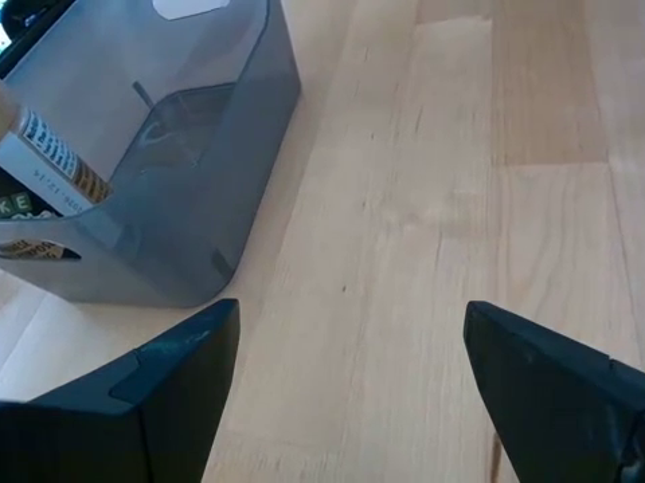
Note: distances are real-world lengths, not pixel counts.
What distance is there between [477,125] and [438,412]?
0.477 ft

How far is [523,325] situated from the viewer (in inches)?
3.52

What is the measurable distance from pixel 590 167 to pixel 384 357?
123 mm

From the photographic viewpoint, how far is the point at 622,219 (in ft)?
0.580

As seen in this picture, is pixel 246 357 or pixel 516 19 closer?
pixel 246 357

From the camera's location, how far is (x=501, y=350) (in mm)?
87

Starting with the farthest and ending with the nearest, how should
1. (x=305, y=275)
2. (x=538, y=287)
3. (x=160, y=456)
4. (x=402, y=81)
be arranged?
(x=402, y=81)
(x=305, y=275)
(x=538, y=287)
(x=160, y=456)

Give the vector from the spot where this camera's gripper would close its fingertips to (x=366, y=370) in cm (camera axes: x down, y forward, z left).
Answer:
(3.0, 5.8, -1.2)

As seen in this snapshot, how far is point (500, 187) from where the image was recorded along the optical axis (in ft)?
0.660

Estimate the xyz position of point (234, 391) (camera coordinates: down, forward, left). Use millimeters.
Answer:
(62, 177, 37)

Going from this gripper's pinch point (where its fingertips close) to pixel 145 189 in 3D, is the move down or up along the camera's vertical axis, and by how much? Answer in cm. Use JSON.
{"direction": "up", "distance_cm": 3.9}

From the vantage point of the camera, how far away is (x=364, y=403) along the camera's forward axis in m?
0.161

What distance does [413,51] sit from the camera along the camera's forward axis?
0.909ft

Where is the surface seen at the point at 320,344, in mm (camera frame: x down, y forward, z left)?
(42, 180, 1)

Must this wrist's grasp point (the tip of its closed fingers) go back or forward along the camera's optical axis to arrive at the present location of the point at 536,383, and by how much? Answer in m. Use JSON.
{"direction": "back", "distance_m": 0.033}

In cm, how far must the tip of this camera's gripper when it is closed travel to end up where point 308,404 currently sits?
7.1

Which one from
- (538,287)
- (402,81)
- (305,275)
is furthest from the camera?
(402,81)

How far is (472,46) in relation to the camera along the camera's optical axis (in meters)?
0.264

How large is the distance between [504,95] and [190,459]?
0.228 meters

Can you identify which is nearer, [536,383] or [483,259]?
[536,383]

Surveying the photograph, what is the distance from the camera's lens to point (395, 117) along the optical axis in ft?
0.809

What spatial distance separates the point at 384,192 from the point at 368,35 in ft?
0.477

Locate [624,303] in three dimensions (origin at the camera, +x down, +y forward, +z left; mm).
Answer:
(22, 158, -107)

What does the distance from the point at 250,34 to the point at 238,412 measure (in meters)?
0.223

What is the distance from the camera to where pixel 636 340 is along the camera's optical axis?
15.1cm

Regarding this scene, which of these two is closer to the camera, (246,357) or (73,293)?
(246,357)
